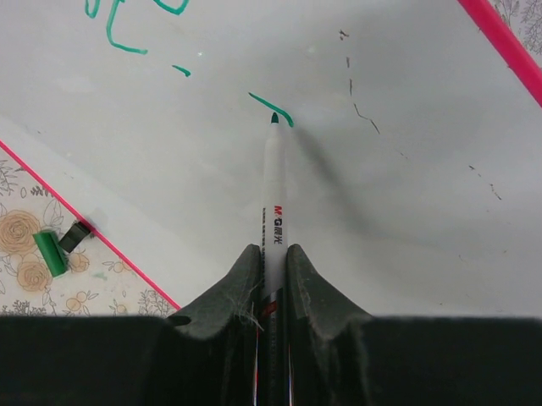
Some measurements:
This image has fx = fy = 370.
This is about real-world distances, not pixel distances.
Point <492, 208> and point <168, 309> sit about 0.289 m from each other.
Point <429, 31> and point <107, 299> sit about 0.330 m from each other.
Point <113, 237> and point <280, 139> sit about 0.213 m from each other.
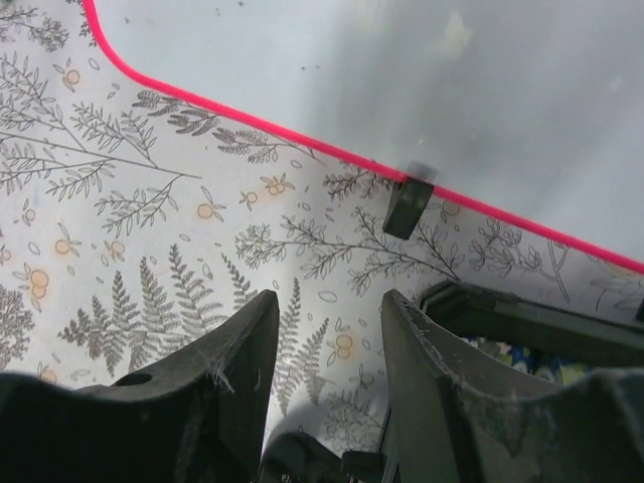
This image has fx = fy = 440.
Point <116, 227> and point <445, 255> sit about 0.186 m from each other.
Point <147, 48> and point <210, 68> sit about 0.031 m from each other.
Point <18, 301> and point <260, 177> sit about 0.163 m from each other.
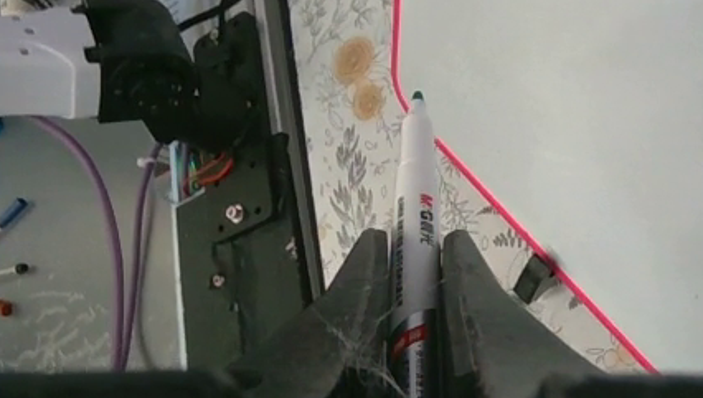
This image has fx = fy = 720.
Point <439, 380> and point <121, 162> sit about 0.639 m from each other.
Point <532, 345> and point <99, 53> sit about 0.454 m from each other.
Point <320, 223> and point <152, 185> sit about 0.202 m from each other.
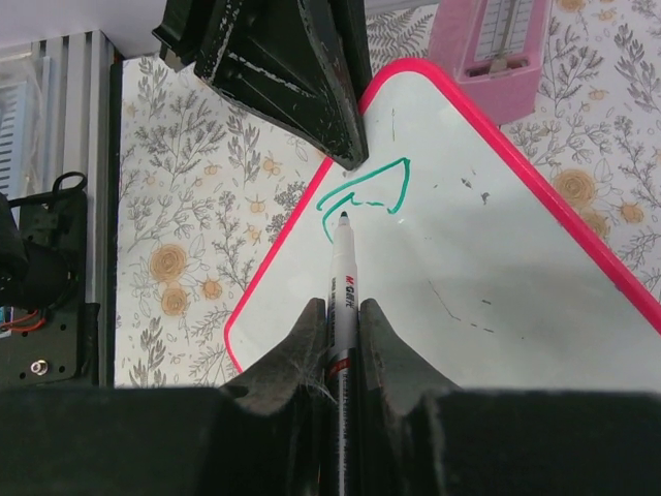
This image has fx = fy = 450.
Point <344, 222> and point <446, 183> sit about 0.052 m from each other.
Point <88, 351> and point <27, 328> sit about 0.065 m from each other.
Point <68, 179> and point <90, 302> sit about 0.142 m from each other.
